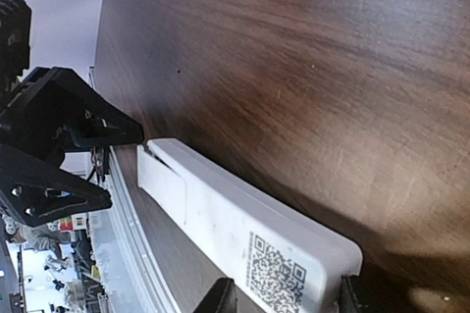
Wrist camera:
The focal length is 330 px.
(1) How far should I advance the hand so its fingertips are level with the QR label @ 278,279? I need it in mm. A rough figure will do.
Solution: About 8 mm along the axis.
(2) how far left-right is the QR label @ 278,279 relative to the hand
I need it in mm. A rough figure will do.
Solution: 3 mm left to line up with the QR label @ 278,279.
